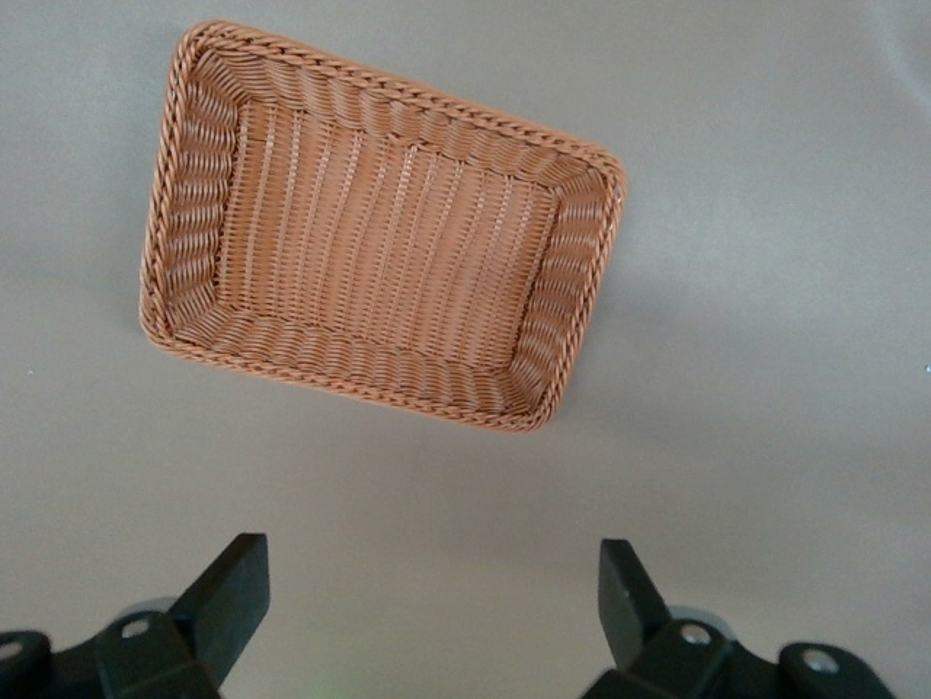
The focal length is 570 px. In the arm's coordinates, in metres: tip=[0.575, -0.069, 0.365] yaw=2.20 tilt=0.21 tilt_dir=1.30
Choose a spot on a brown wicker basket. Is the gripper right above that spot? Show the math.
Brown wicker basket: pixel (367, 233)
Going straight down, the gripper lands at: (406, 327)
Error right in the image ≈ -0.030 m
Error up in the image ≈ 0.085 m
Image right, in the arm's axes = (cos(yaw), sin(yaw)) = (cos(2.20), sin(2.20)) = (-0.589, 0.808)
Image up, in the arm's axes = (-sin(yaw), cos(yaw)) = (-0.808, -0.589)
Move = error right × image right + error up × image up = -0.030 × (-0.589, 0.808) + 0.085 × (-0.808, -0.589) = (-0.051, -0.074) m
New position = tip + move = (0.575, -0.069) + (-0.051, -0.074) = (0.524, -0.143) m
Distance to move = √((-0.051)² + (-0.074)²) = 0.090 m
Lined up (within 0.02 m)? 0.090 ≥ 0.02, so no
